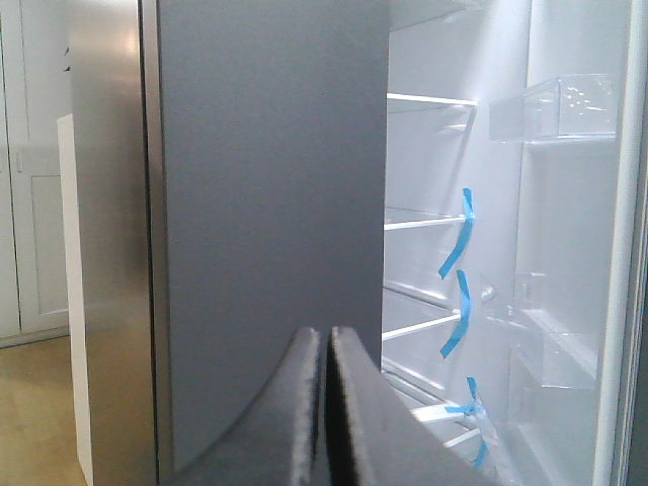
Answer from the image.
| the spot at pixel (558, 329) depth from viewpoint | 37.9 inches |
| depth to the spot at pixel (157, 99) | 22.7 inches |
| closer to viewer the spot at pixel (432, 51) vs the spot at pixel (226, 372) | the spot at pixel (226, 372) |
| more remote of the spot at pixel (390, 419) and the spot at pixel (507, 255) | the spot at pixel (507, 255) |
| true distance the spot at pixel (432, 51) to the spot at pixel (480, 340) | 27.9 inches |
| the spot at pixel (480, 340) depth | 46.3 inches |
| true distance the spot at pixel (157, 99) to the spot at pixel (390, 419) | 22.3 inches |
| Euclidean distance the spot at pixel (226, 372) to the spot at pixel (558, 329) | 25.6 inches |
